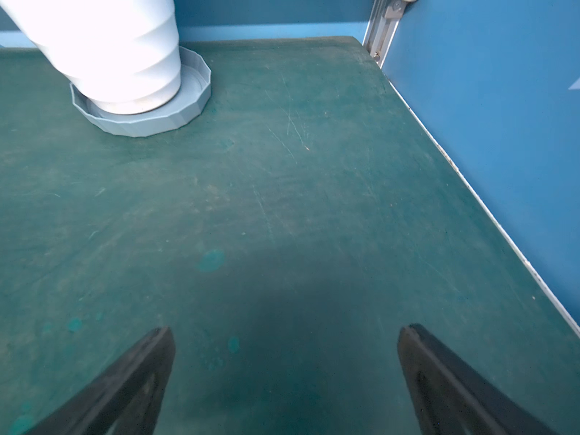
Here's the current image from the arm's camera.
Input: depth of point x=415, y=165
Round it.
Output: 26cm
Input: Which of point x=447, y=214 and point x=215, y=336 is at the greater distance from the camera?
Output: point x=447, y=214
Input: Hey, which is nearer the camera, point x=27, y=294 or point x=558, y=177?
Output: point x=27, y=294
